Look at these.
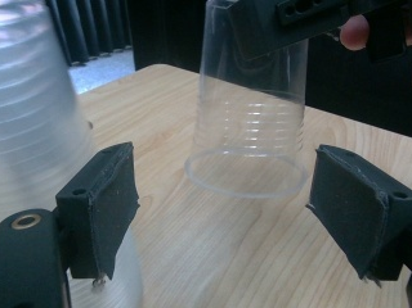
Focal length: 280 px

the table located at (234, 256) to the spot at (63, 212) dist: 0.176 m.
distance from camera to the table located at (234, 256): 0.220 m.
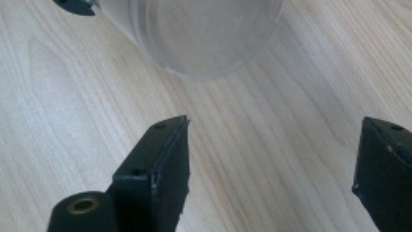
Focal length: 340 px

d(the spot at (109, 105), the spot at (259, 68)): 0.091 m.
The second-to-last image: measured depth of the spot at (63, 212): 0.067 m.
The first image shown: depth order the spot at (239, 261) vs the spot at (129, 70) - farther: The spot at (129, 70).
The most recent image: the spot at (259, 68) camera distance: 0.207 m.
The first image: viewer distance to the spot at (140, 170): 0.300 m.
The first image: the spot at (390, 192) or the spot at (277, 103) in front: The spot at (390, 192).
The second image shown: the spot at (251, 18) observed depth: 0.107 m.
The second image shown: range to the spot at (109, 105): 0.206 m.
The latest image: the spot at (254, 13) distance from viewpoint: 0.106 m.
